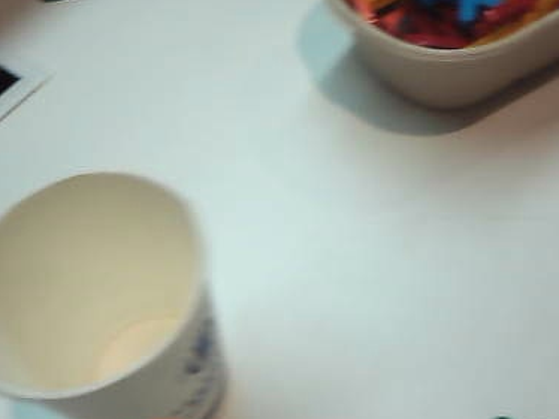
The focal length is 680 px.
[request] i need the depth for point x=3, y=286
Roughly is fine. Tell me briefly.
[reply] From the lens, point x=3, y=286 is about 20 centimeters away.
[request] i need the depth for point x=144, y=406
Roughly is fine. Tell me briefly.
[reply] From the lens, point x=144, y=406 is about 19 centimeters away.
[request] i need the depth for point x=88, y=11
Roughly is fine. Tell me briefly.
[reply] From the lens, point x=88, y=11 is about 39 centimeters away.
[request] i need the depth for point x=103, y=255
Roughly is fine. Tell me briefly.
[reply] From the lens, point x=103, y=255 is about 22 centimeters away.
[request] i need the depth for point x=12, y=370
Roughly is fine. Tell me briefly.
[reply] From the lens, point x=12, y=370 is about 19 centimeters away.
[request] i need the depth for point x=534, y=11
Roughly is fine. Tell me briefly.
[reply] From the lens, point x=534, y=11 is about 31 centimeters away.
